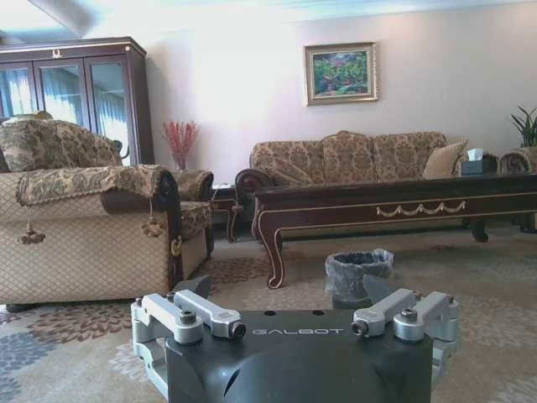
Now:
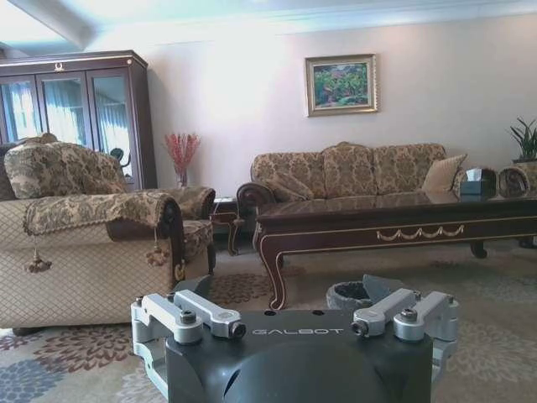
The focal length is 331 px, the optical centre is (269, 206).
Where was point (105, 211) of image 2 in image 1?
[99, 181]
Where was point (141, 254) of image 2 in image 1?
[136, 229]
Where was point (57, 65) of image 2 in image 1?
[54, 51]
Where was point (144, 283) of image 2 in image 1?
[140, 258]
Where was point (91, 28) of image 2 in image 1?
[89, 16]
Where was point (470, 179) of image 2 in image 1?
[471, 159]
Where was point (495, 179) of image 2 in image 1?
[496, 164]
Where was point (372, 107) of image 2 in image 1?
[371, 95]
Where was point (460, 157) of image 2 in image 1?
[460, 143]
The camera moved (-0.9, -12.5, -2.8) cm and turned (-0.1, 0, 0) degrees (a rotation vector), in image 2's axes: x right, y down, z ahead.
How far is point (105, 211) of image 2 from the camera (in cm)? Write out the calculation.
In image 1: (99, 181)
Lens distortion: small
Corrected for the turn = (99, 181) rotated by (0.1, 0, 0) degrees = (99, 180)
Shift in y = 180 − 211 = -31 px
Pixels from centre = 180 − 206 = -26 px
Depth = (focal length × move down − pixels from centre × move ahead) / shift = (331 × (-12.5) − (-26) × (-2.8)) / (-31) = (-4137.5 − 72.8) / (-31) = -4210.3 / (-31) = 135.8 cm
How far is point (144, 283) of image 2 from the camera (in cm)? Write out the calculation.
In image 1: (140, 258)
Lens distortion: small
Corrected for the turn = (140, 258) rotated by (0.1, 0, 0) degrees = (140, 257)
Shift in y = 257 − 283 = -26 px
Pixels from centre = 257 − 206 = 51 px
Depth = (focal length × move down − pixels from centre × move ahead) / shift = (331 × (-12.5) − 51 × (-2.8)) / (-26) = (-4137.5 − (-142.8)) / (-26) = -3994.7 / (-26) = 153.6 cm
